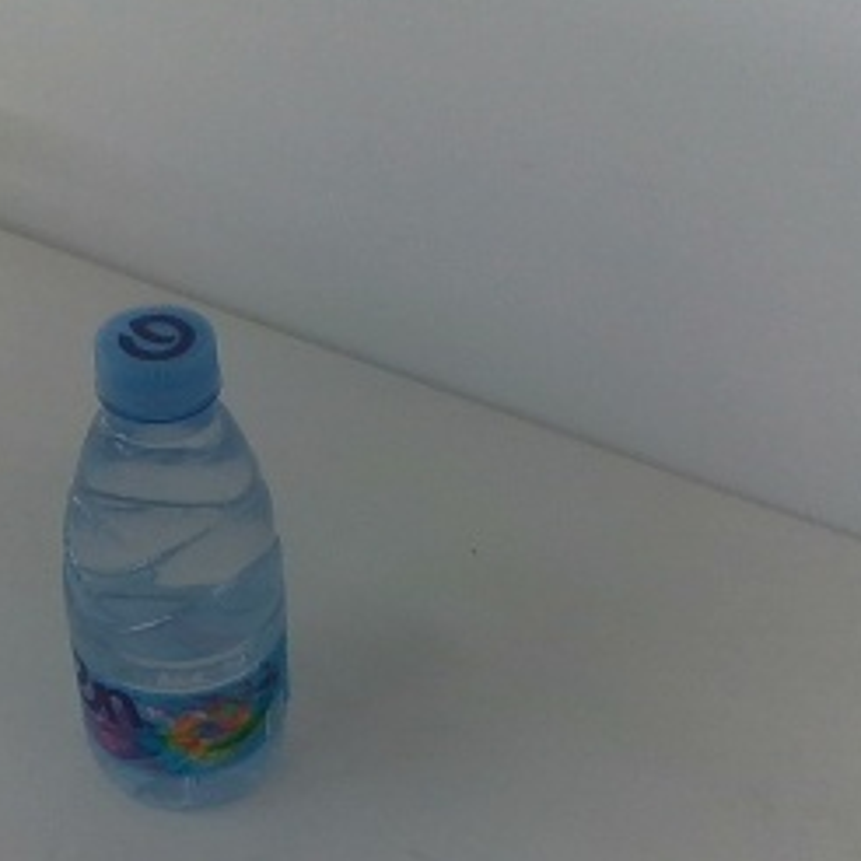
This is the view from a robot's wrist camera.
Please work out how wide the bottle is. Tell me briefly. Probably around 6.2 cm.
